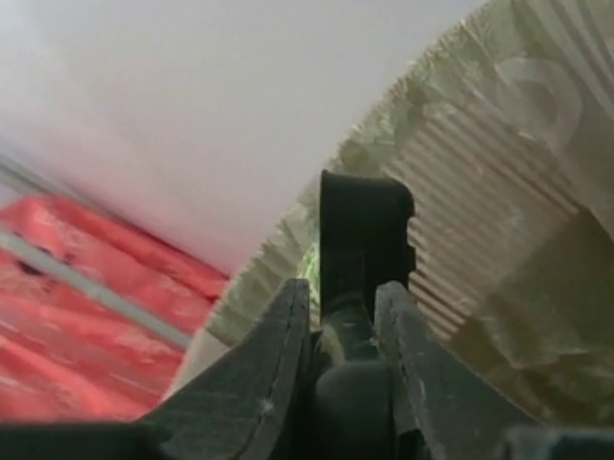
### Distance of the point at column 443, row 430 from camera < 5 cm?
No

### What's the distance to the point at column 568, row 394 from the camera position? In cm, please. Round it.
About 37 cm

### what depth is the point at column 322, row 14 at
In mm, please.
About 338 mm

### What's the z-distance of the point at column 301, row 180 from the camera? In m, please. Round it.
About 0.55 m

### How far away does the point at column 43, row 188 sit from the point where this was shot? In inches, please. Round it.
About 40 in

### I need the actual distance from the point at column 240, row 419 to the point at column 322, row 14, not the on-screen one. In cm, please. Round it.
About 28 cm

